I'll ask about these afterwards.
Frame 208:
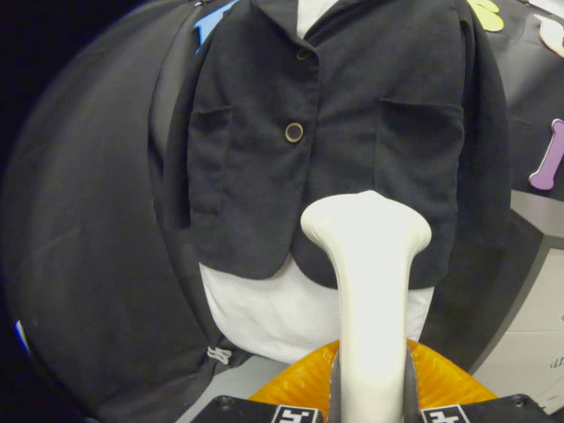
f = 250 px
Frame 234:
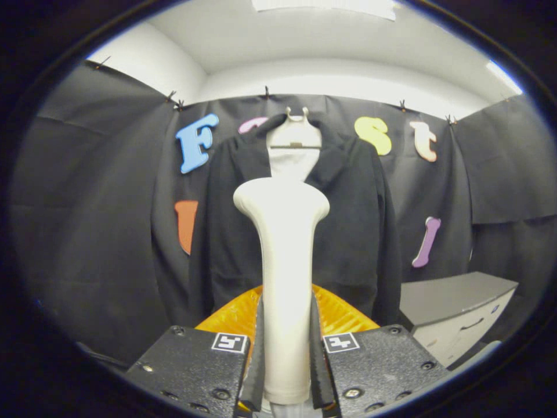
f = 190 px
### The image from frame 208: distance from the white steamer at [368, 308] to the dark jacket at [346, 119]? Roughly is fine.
22 cm.

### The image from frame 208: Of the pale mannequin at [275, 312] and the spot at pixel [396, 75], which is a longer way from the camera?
The pale mannequin at [275, 312].

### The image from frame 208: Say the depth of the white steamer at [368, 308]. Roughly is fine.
11 cm.

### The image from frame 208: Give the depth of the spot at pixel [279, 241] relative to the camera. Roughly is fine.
29 cm.

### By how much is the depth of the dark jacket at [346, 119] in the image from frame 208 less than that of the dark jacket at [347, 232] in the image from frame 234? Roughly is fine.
9 cm.

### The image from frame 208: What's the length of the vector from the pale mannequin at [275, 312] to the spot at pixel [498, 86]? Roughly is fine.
47 cm.

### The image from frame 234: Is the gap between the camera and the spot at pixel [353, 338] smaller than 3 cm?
No.

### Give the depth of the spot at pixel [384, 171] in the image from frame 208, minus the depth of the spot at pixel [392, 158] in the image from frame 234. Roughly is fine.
-51 cm.

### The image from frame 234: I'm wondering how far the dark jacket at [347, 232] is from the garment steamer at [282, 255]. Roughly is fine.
25 cm.

